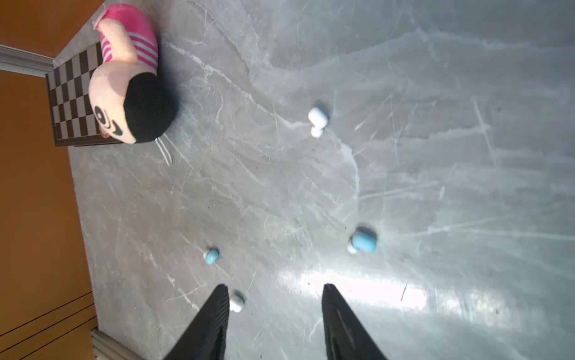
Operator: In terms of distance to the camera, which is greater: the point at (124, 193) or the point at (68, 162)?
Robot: The point at (68, 162).
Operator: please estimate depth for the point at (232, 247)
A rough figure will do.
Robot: 300 millimetres.
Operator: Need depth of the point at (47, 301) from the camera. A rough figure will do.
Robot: 531 millimetres.
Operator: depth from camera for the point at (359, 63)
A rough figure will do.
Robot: 198 millimetres.
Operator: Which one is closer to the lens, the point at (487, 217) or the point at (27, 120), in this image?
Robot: The point at (487, 217).
